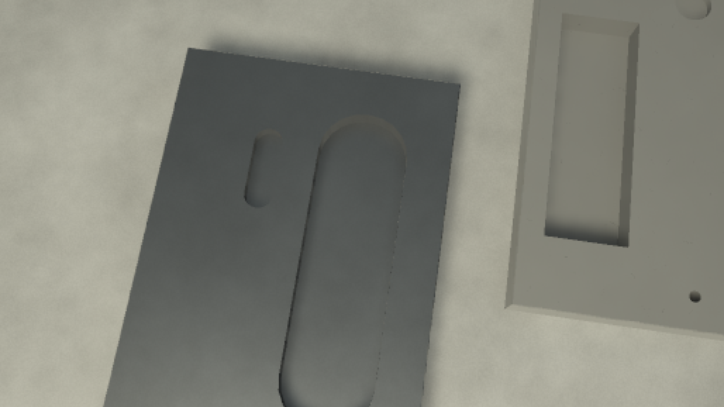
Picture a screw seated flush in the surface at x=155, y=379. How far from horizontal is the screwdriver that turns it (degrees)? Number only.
90
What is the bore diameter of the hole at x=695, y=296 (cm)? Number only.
0.5
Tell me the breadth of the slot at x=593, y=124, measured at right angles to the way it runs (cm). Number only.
3.8
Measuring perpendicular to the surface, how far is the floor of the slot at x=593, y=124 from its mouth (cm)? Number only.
1.4
